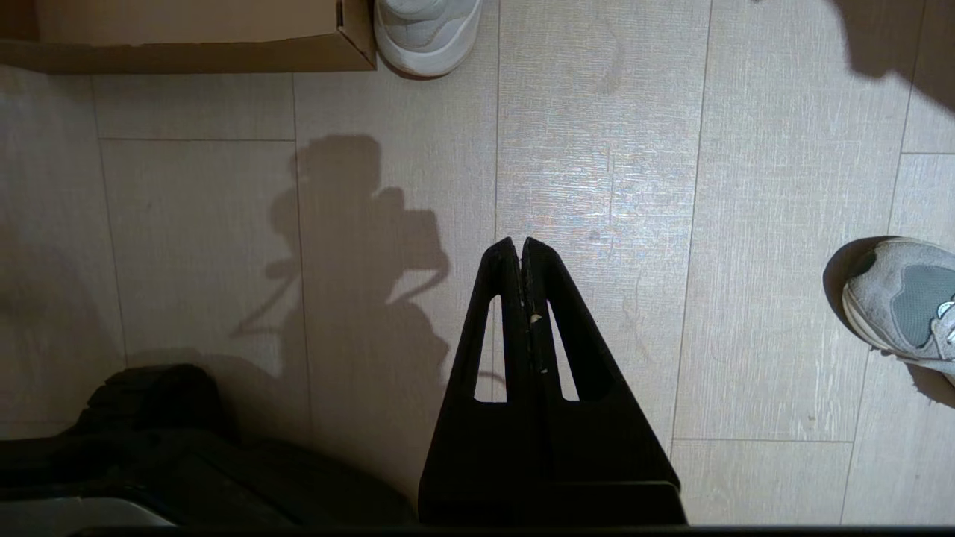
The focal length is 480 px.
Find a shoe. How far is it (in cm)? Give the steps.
Position in the image: (426, 28)
Endpoints: (376, 38), (475, 38)
Size in the image = 475 - 376 = 99 px
True size ~ 8.9 cm
Distance from the camera = focal length * true size / size in the image = 480 * 8.9 / 99 = 43.2 cm
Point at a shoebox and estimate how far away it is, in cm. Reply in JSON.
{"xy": [84, 45], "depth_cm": 39.3}
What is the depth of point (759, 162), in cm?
46.4
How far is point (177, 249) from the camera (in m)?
0.496
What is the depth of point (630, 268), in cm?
48.6
